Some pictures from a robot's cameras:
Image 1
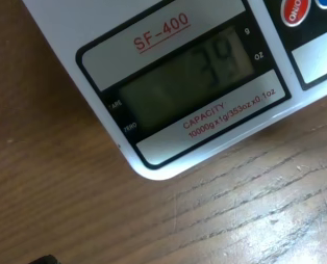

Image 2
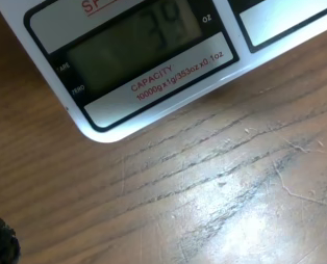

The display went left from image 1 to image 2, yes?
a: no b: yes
b

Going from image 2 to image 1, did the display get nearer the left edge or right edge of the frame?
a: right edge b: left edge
a

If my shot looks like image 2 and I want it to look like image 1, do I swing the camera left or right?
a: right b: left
b

